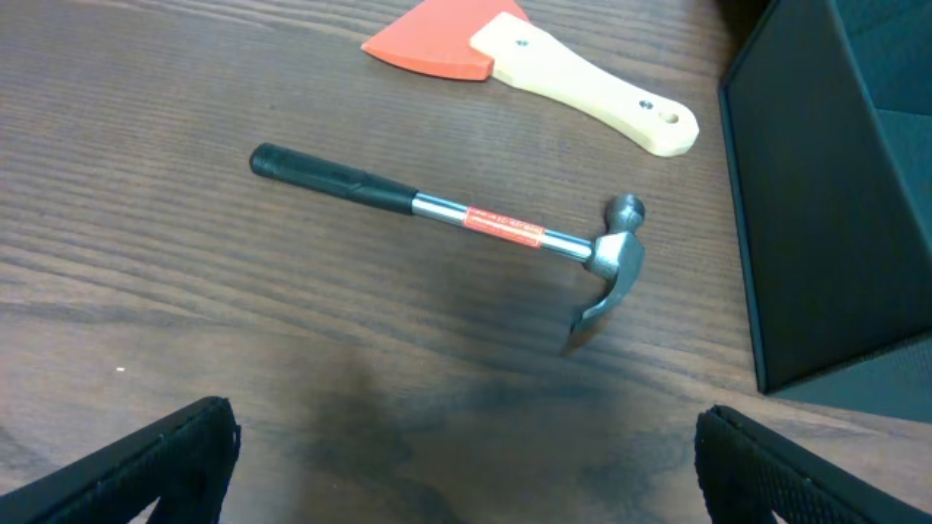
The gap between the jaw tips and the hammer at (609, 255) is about 122 mm.
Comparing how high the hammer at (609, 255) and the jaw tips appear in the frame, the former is higher.
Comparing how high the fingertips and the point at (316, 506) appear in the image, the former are higher.
